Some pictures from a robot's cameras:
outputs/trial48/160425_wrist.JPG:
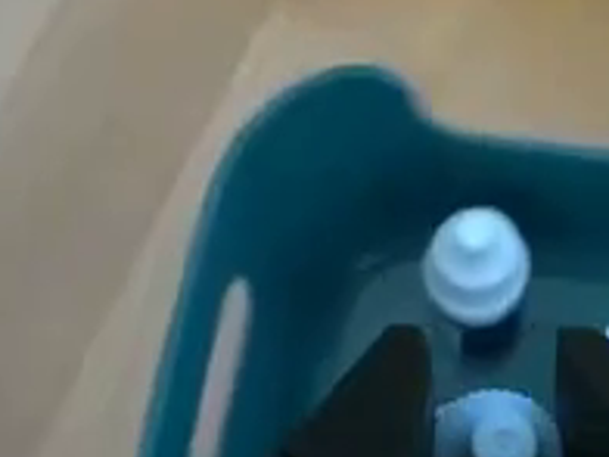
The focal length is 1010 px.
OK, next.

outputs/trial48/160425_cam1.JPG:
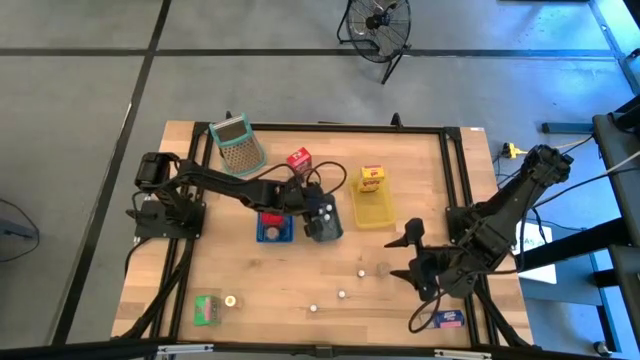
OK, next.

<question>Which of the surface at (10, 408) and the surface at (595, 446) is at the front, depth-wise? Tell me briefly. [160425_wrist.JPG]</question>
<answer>That's the surface at (595, 446).</answer>
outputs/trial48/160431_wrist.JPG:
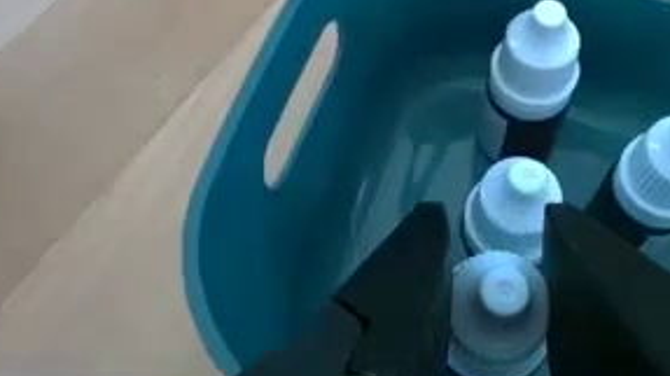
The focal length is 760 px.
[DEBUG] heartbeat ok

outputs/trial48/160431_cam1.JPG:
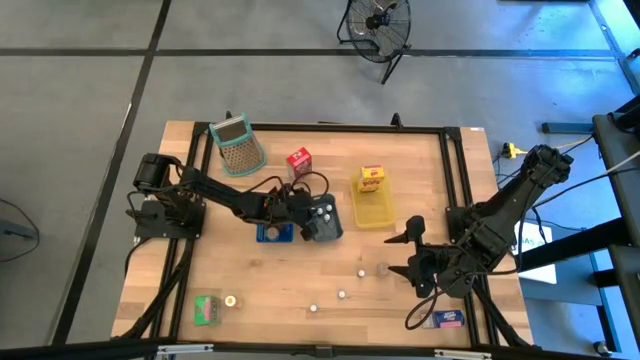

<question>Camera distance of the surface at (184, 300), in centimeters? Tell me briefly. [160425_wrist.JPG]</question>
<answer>Estimated at 15.4 centimetres.</answer>
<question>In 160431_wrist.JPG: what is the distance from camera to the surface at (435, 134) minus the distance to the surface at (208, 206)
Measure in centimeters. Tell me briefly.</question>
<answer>Something like 6.0 centimetres.</answer>
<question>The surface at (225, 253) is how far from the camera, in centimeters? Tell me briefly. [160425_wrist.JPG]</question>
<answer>Estimated at 16.2 centimetres.</answer>
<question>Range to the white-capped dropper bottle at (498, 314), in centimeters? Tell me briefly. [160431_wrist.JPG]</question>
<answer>9.9 centimetres or so.</answer>
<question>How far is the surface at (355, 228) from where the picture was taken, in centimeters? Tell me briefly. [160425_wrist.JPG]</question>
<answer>The camera is 19.2 centimetres from the surface at (355, 228).</answer>
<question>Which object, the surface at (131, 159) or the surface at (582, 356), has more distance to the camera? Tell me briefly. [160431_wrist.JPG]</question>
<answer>It would be the surface at (131, 159).</answer>
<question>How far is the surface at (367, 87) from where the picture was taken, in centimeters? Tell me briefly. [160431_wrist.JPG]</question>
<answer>Roughly 16.0 centimetres.</answer>
